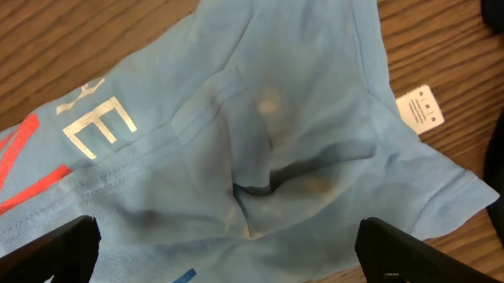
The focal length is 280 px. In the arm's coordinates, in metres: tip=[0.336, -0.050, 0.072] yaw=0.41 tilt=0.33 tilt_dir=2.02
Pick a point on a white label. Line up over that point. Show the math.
White label: pixel (418, 108)
Where the gripper would land: (229, 180)
Error right in the picture ≈ 0.116 m
Error up in the picture ≈ 0.041 m
Picture right, in the arm's axes = (cos(yaw), sin(yaw)) = (cos(0.41), sin(0.41)) = (0.917, 0.399)
Picture up, in the arm's axes = (-sin(yaw), cos(yaw)) = (-0.399, 0.917)
Move = error right × picture right + error up × picture up = 0.116 × (0.917, 0.399) + 0.041 × (-0.399, 0.917) = (0.090, 0.084) m
New position = tip + move = (0.336, -0.050) + (0.090, 0.084) = (0.426, 0.034) m
Distance to move = √(0.090² + 0.084²) = 0.123 m
Already lined up (within 0.02 m)? 0.123 ≥ 0.02, so no
